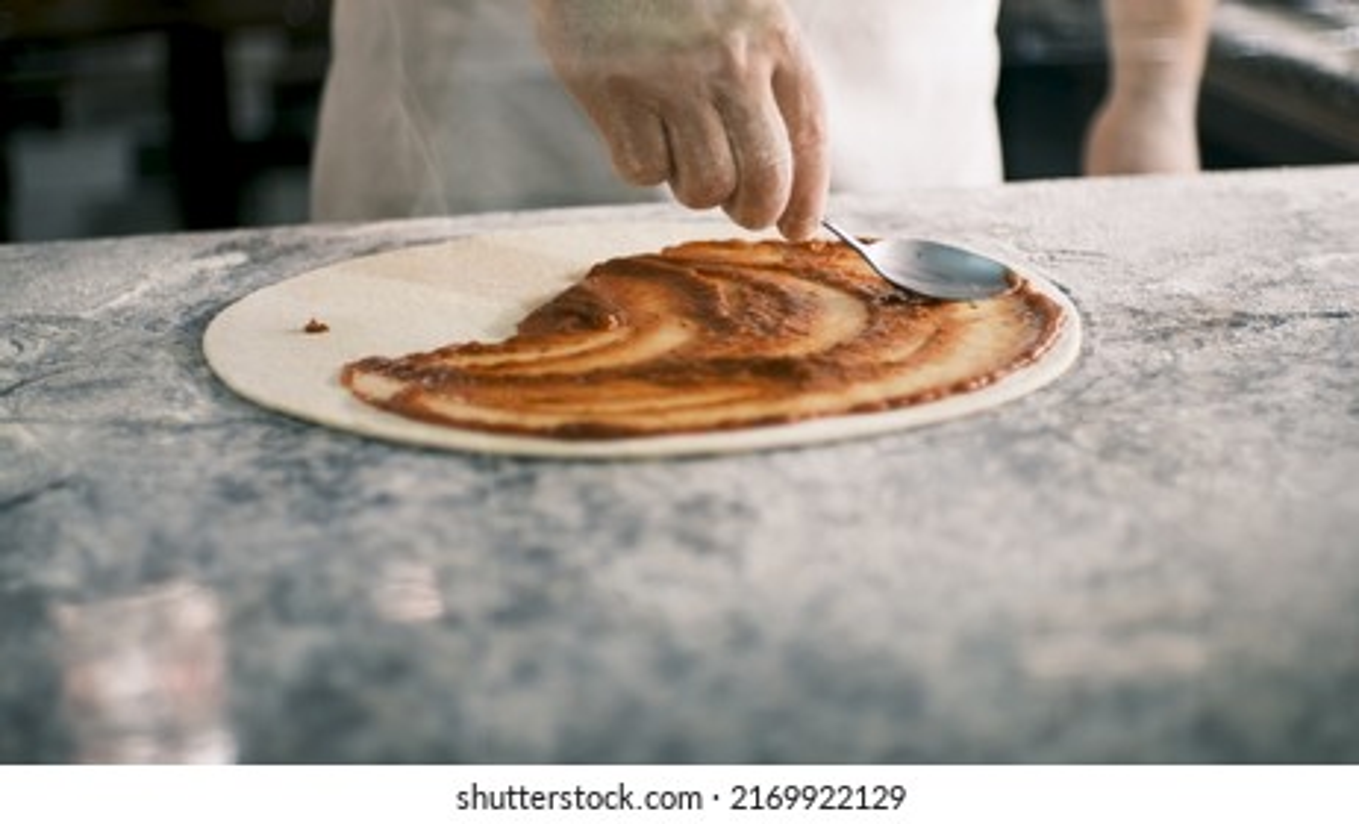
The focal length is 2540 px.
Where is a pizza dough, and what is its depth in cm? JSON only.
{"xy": [492, 307], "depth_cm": 95.5}
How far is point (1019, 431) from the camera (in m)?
0.832
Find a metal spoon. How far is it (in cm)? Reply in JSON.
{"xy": [931, 266], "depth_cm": 95.9}
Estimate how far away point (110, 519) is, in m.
0.793
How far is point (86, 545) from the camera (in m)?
0.778
